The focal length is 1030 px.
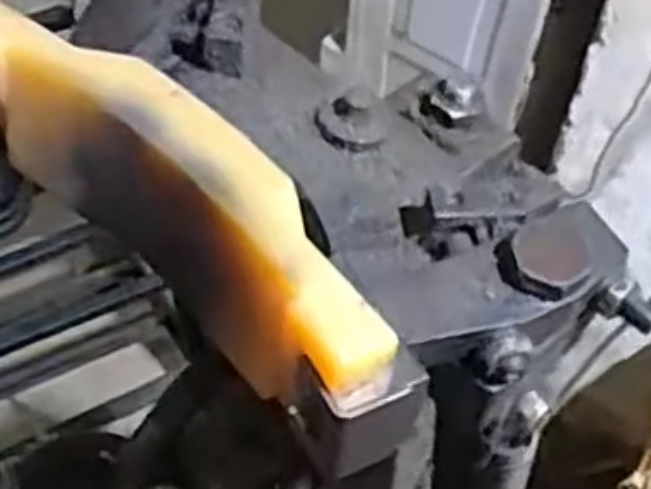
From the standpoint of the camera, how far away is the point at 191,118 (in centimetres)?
35.3

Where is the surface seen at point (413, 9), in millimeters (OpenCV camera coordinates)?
(95, -255, 1163)

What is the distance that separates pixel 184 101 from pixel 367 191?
0.086 m

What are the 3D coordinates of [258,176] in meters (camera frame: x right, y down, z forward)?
(-0.022, -0.022, 0.336)

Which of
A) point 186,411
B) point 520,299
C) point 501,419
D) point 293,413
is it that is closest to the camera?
point 293,413

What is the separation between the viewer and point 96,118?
35.4cm

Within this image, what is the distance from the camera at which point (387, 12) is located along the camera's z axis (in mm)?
1193

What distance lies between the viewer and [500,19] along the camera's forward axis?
1.101 metres

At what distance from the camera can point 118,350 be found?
145.6 centimetres

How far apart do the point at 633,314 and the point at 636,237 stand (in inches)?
32.01

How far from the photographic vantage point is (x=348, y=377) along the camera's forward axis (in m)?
0.300

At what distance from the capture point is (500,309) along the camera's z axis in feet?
1.155

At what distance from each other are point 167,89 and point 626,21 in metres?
0.707

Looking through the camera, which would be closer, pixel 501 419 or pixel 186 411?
pixel 501 419

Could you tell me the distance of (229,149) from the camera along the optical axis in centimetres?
34.7

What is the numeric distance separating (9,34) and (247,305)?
0.129 meters

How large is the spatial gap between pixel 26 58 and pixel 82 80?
2.0cm

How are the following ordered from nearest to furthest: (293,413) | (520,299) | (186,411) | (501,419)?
(293,413) → (520,299) → (501,419) → (186,411)

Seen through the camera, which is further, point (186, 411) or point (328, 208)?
point (186, 411)

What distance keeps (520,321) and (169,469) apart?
0.287 meters

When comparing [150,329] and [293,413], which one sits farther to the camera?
[150,329]

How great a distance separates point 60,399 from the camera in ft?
4.870

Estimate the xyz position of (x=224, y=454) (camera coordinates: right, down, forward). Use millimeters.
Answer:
(-55, 113, 548)
